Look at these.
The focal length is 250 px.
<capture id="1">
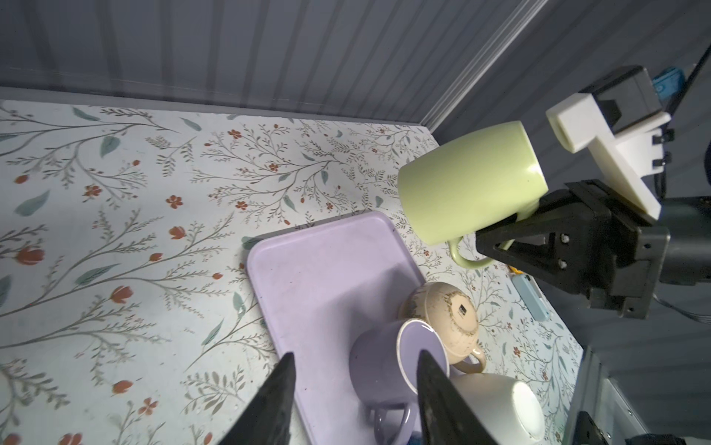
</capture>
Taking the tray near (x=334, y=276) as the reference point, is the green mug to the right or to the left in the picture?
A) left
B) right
B
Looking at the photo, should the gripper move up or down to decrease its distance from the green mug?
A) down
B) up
B
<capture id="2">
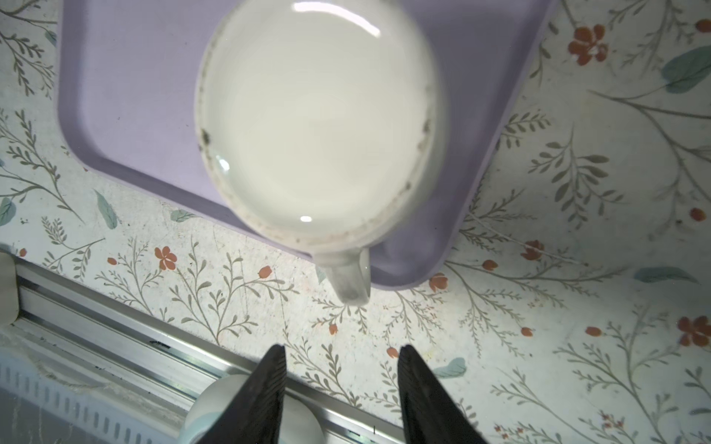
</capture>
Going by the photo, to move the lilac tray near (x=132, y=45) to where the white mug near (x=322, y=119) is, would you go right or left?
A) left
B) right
B
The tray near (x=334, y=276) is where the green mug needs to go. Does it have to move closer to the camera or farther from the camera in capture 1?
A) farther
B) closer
A
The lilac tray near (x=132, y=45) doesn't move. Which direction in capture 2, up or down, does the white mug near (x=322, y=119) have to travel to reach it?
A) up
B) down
A
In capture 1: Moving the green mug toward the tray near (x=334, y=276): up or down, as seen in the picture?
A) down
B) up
A
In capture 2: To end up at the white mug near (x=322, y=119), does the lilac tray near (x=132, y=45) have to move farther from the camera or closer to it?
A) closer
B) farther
A
